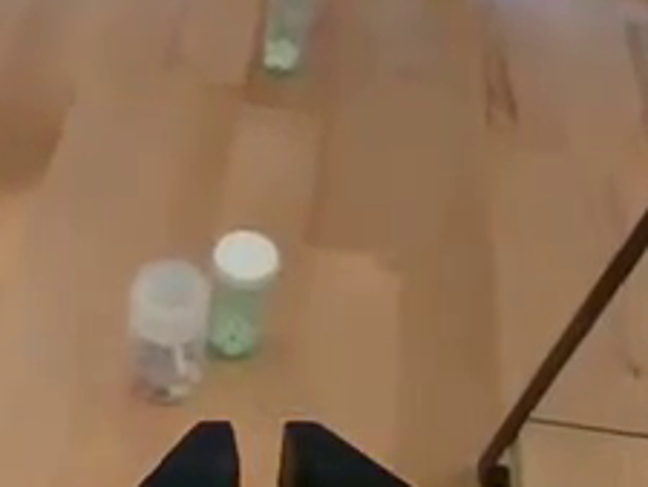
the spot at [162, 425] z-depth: 15.7 inches
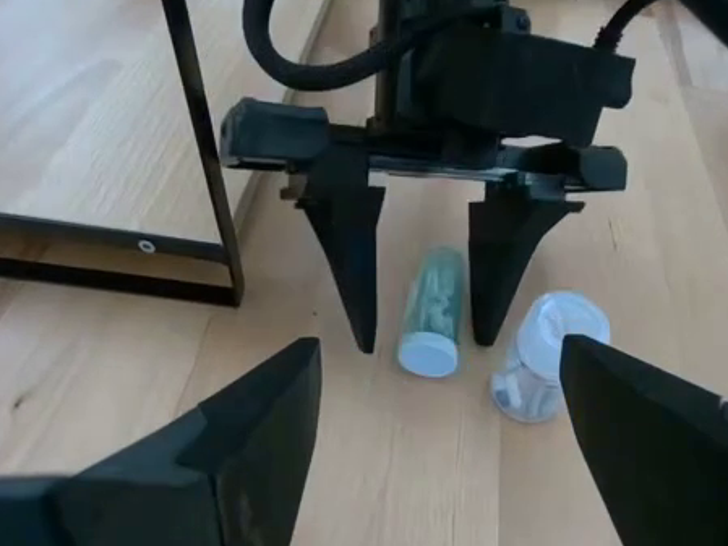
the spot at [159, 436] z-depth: 2.6 inches
